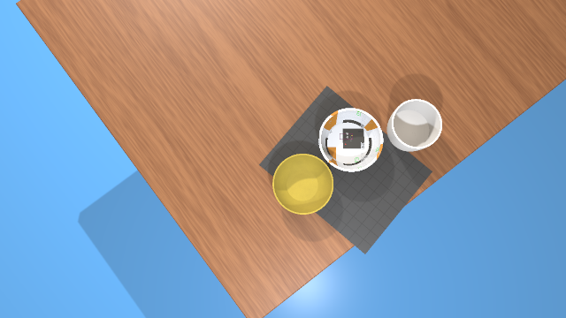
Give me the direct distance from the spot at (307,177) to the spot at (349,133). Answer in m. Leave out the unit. 0.134
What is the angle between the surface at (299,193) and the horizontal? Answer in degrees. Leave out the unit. 1
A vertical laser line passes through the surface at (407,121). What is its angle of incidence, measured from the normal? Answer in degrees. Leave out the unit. 0
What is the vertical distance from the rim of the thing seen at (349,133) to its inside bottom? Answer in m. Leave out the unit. 0.045
